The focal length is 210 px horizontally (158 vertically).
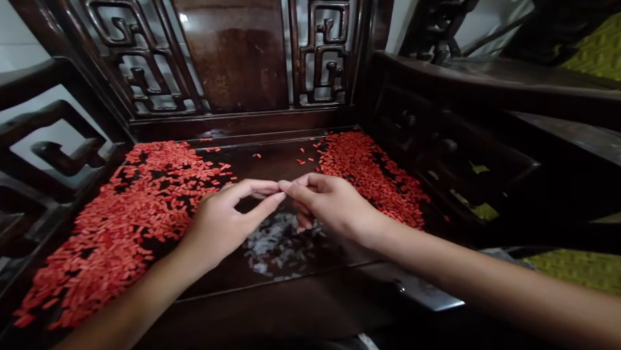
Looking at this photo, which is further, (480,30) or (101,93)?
(480,30)

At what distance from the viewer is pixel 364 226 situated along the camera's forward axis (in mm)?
203

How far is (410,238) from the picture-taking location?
18.9cm

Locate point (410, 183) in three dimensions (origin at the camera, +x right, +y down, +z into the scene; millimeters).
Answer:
(181, 18, 400)

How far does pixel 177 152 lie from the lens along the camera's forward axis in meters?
0.462

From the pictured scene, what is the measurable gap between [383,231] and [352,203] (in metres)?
0.044

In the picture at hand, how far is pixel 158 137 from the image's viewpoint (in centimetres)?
48.9

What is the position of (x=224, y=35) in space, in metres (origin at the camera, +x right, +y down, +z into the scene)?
(-0.151, -0.325, 0.346)

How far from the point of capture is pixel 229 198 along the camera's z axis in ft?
0.768

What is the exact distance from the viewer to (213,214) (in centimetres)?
22.5

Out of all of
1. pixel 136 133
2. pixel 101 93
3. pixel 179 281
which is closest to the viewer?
pixel 179 281

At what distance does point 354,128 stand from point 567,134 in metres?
0.379

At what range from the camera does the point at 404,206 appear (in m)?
0.367

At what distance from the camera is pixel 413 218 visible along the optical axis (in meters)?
0.352

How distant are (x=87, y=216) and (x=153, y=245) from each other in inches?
5.00

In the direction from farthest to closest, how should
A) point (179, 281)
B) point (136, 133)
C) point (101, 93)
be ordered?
1. point (136, 133)
2. point (101, 93)
3. point (179, 281)

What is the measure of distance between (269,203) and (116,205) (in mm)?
275

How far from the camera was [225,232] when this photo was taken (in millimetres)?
228

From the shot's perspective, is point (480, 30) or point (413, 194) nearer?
point (413, 194)

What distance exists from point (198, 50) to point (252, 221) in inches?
16.00

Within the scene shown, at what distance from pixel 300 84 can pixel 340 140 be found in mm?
192

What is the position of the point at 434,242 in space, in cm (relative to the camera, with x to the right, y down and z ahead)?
(10.0, 7.1, 18.2)
